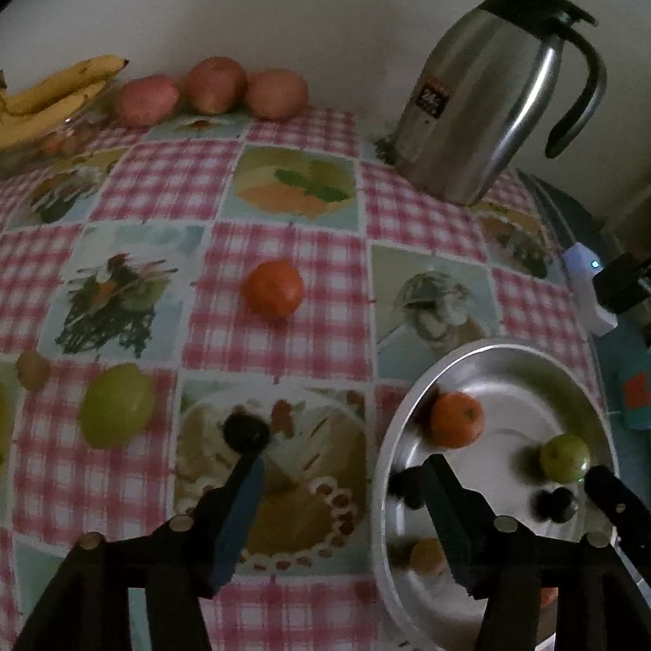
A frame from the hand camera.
Q1. Tell me which is wider in reality: the dark plum or the green fruit located at <117, 407>. Answer in JSON.
A1. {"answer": "green fruit"}

Q2. To get to the orange located at <274, 289> in this view, which way must the bowl located at <441, 369> slide, left or right? Answer in JSON.
A2. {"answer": "left"}

Q3. To get to the cloth located at <280, 252>, what vertical direction in the photo does the green fruit located at <117, 407> need to move in? Answer in JSON.
A3. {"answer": "up"}

Q4. Is the orange located at <274, 289> narrower than a width of 60 millimeters? Answer in JSON.
A4. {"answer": true}

Q5. quick one: does the cloth located at <280, 252> move right or left to get to the bowl located at <441, 369>? Answer in JSON.
A5. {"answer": "right"}

Q6. Should the green fruit located at <117, 407> be slid right or left to be centred horizontally, assuming the camera doesn't move? Answer in JSON.
A6. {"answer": "right"}

